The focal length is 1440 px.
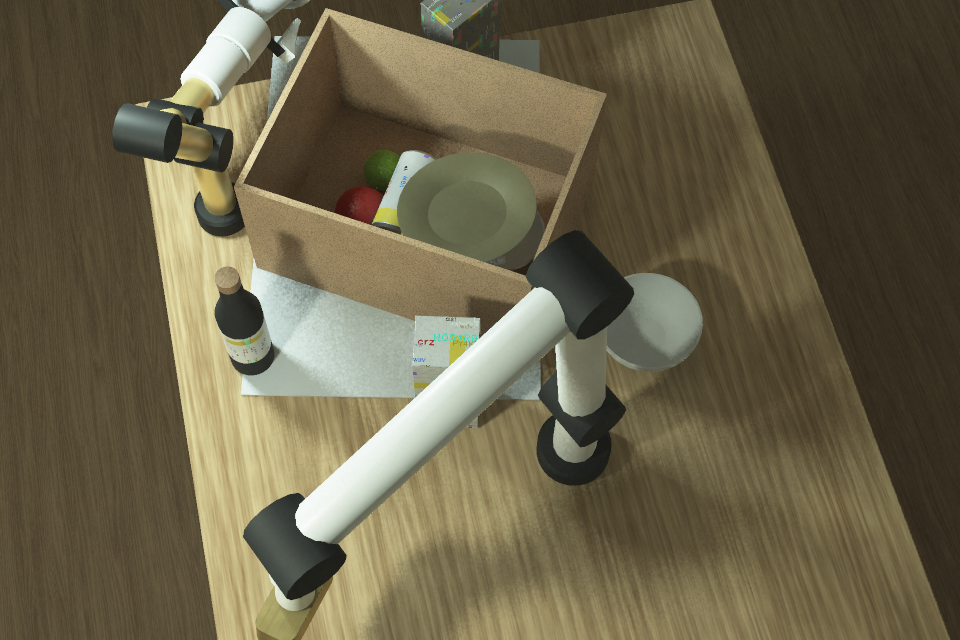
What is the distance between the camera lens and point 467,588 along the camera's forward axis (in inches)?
72.12

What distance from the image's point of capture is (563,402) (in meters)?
1.703

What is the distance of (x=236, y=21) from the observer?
1.978 meters

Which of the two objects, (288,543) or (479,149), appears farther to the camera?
(479,149)

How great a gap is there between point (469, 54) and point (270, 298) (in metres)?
0.435

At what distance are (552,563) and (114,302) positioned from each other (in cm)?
135.1

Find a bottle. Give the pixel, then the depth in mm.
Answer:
(242, 324), 1823 mm

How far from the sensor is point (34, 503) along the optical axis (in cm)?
268.2

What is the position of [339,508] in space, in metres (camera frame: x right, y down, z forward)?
(-0.141, 0.189, 1.443)

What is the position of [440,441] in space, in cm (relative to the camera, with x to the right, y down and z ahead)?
(-3.9, 12.1, 143.6)

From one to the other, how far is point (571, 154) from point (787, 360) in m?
0.415

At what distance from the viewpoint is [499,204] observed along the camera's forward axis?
1.932 m

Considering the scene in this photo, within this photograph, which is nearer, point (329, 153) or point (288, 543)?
point (288, 543)

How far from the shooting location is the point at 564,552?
1853mm

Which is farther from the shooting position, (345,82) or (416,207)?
(345,82)

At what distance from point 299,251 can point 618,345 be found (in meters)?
0.451

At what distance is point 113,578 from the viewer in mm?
2621

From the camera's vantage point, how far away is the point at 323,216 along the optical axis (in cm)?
181.1
